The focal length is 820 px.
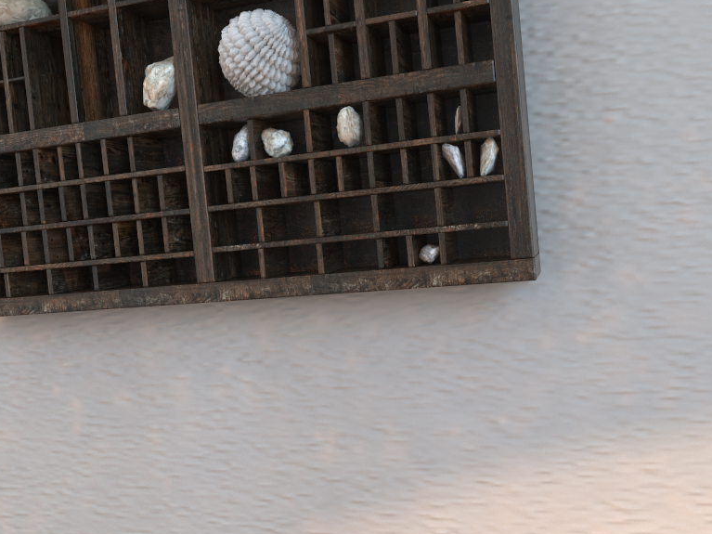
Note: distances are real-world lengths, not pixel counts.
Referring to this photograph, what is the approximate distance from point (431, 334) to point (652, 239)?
17cm

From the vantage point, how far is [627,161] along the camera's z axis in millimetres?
573

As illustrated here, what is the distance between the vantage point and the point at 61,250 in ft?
2.13

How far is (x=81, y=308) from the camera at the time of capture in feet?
2.06

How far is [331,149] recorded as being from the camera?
612 millimetres

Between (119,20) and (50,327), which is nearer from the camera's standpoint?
(119,20)

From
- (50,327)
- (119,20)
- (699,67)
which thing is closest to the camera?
(699,67)

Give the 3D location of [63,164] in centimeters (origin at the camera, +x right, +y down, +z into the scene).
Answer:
(-23, -8, 63)

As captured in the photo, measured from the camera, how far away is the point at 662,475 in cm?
57

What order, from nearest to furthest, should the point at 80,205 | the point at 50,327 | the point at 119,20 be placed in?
1. the point at 119,20
2. the point at 80,205
3. the point at 50,327

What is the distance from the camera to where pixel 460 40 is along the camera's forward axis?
1.77 ft

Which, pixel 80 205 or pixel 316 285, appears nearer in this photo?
pixel 316 285

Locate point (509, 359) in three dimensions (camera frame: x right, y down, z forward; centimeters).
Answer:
(11, 7, 60)

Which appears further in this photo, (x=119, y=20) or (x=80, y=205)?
(x=80, y=205)

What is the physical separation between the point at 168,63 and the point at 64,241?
0.56 ft

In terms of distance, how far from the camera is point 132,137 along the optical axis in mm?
610

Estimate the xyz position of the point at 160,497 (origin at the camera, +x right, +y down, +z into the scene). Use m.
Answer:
(-0.16, 0.19, 0.68)

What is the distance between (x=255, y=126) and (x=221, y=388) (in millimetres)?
215

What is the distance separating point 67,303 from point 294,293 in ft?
0.62

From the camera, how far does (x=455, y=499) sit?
61cm

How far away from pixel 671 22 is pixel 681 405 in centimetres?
26

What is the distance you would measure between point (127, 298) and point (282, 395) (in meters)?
0.14

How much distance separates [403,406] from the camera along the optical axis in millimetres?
620
